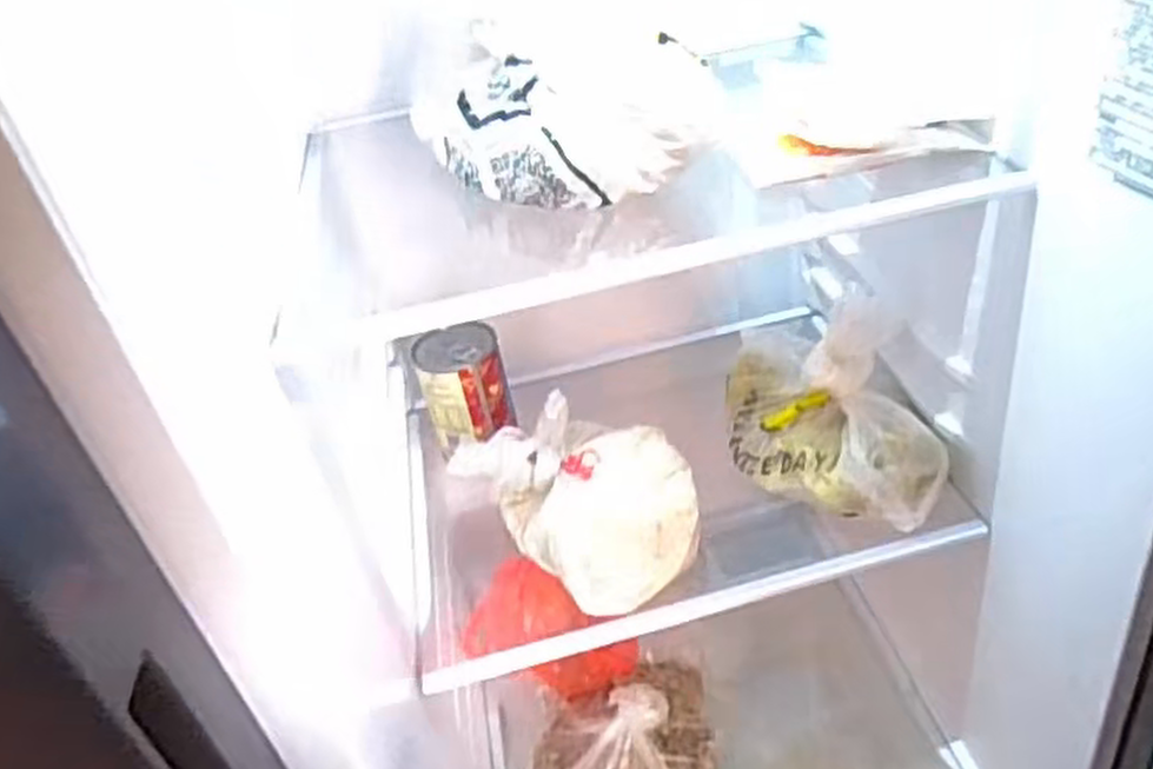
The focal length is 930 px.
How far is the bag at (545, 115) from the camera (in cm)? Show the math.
Opposite edges: (412, 107), (714, 129)
Real span ~ 19.7 cm
Span in pixels = sqrt((714 - 412)**2 + (129 - 107)**2) = 303 px
Distance = focal length * real span / span in pixels = 930 * 19.7 / 303 = 60.5 cm
